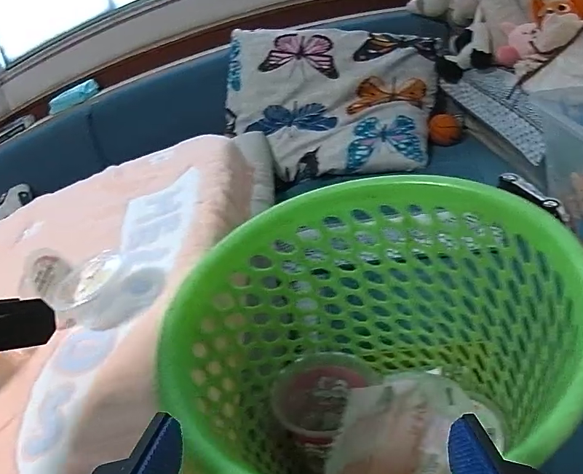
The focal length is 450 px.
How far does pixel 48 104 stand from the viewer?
153.8 cm

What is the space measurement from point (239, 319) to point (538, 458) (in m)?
0.23

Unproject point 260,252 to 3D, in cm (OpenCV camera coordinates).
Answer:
(-2.4, 1.2, 34.6)

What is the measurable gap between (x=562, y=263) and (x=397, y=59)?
1051mm

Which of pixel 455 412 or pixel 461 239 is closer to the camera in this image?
pixel 455 412

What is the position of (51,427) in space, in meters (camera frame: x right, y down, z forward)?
(-0.159, 0.117, 0.242)

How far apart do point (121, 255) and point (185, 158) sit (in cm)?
21.5

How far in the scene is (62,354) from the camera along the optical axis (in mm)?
303

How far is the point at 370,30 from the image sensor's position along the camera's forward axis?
1231 mm

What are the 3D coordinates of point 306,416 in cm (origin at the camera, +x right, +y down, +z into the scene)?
(1.2, 15.6, 36.8)

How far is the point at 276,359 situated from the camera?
0.37m

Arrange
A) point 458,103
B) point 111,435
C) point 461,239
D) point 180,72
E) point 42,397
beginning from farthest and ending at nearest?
point 180,72 → point 458,103 → point 461,239 → point 42,397 → point 111,435

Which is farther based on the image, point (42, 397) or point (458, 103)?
point (458, 103)

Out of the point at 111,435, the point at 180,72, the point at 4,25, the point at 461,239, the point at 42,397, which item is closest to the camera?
the point at 111,435

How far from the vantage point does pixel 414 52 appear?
3.791 ft

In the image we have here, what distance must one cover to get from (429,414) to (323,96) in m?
1.01

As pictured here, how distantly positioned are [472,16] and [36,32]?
78.39 inches

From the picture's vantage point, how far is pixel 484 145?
1.09 metres

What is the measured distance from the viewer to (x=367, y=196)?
1.167 ft

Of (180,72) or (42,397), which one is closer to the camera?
(42,397)

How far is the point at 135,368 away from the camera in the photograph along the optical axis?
26.8 centimetres

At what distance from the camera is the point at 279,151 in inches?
45.88

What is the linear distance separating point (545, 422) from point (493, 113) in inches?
37.99
